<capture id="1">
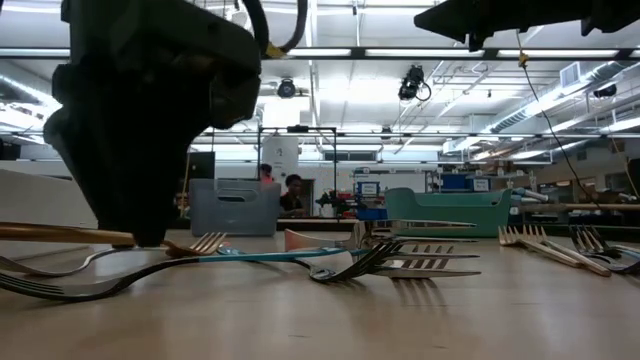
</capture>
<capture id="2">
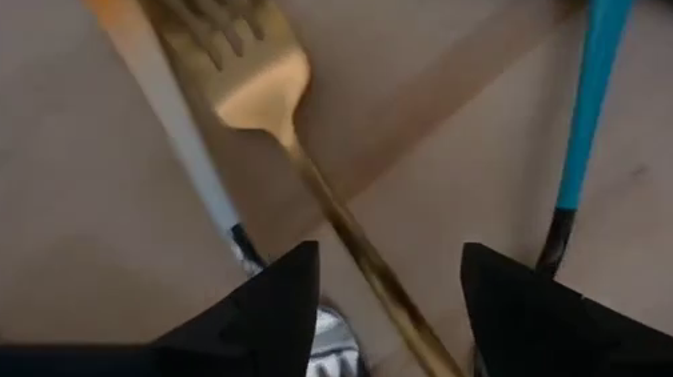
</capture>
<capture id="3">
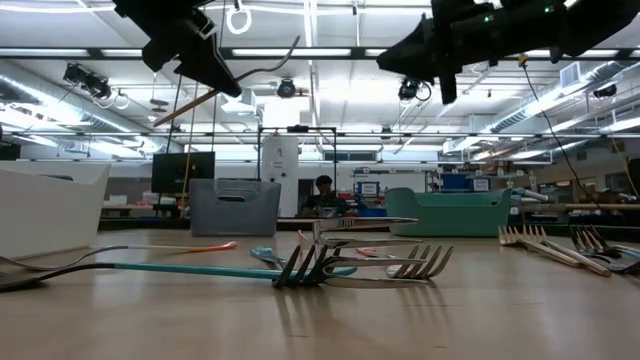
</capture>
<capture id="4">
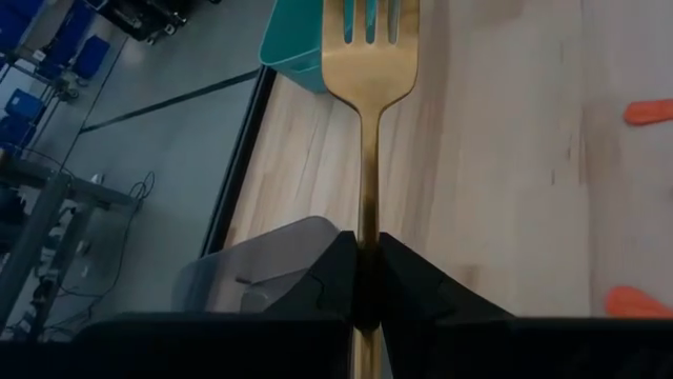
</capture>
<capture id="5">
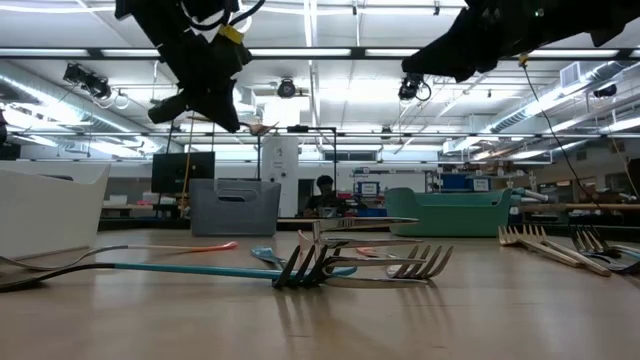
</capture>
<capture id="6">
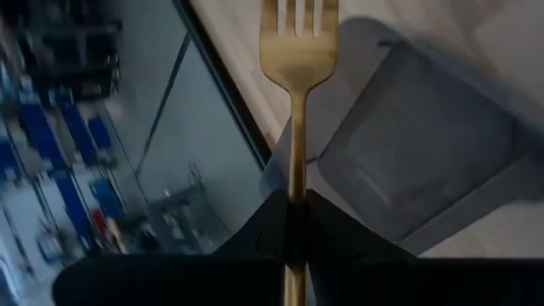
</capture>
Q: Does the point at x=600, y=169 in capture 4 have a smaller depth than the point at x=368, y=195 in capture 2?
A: No
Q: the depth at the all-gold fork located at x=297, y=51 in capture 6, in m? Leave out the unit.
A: 0.095
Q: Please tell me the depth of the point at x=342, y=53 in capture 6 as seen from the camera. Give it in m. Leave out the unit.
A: 0.257
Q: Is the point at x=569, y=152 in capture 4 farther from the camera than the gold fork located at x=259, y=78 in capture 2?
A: Yes
